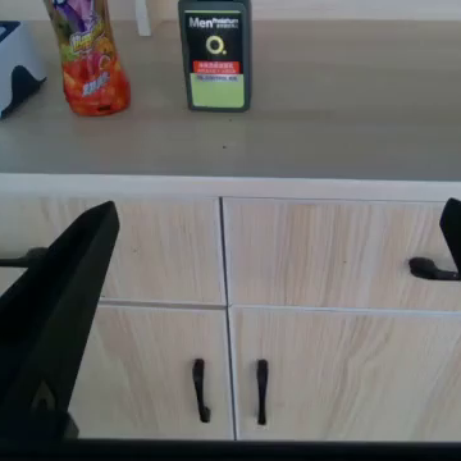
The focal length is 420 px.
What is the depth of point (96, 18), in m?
0.36
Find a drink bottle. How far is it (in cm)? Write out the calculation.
Pixel: (87, 58)
Endpoints: (60, 61), (116, 48)
Size in pixels = sqrt((116 - 60)^2 + (61 - 48)^2) = 57 px
Actual size ≈ 5.1 cm
Depth = focal length * actual size / size in pixels = 420 * 5.1 / 57 = 37.6 cm
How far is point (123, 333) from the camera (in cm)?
46.7
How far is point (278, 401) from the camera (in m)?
0.55
